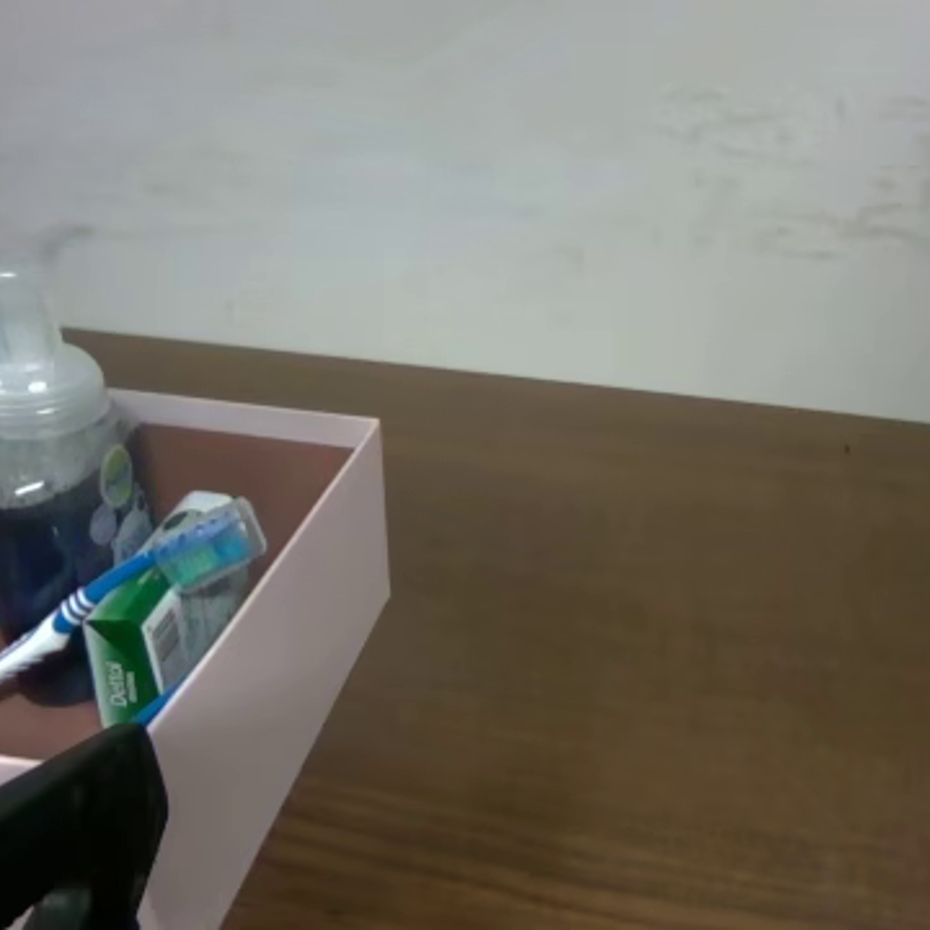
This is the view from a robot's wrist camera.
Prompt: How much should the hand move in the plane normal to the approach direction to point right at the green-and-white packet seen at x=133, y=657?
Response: Left 6.1 in / down 4.5 in.

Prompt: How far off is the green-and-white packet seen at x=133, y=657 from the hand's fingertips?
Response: 10.1 in.

